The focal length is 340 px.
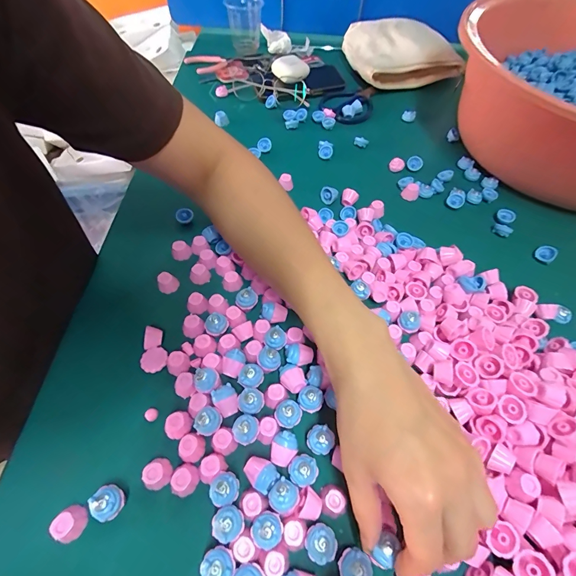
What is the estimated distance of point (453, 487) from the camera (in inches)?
6.89

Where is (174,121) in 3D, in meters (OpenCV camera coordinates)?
(-0.084, -0.123, 0.249)

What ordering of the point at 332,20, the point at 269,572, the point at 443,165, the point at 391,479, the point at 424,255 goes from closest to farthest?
1. the point at 391,479
2. the point at 269,572
3. the point at 424,255
4. the point at 443,165
5. the point at 332,20

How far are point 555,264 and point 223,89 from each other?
53.7 centimetres

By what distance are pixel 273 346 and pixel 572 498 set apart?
0.750ft

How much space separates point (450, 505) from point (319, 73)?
61.3 centimetres

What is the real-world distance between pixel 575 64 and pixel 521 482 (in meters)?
0.581

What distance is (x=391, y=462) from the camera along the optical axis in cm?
18.3

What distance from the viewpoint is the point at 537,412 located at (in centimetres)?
25.3

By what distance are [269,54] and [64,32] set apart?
51.6cm

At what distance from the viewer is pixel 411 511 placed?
0.563 ft

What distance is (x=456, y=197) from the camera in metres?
0.413

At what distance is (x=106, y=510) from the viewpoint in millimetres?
221

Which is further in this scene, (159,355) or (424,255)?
(424,255)

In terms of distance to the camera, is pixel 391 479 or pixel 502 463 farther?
pixel 502 463

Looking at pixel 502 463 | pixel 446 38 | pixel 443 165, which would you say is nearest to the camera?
pixel 502 463

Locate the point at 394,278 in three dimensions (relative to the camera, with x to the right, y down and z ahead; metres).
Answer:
(0.107, -0.010, 0.339)

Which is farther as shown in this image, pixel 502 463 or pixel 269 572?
pixel 502 463

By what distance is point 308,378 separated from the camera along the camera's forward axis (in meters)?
0.281

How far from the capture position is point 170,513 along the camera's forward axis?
240 millimetres

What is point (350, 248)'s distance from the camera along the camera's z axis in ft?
1.175

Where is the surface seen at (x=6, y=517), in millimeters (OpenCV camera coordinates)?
(-197, 160, 235)

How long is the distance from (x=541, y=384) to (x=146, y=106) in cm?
36.0
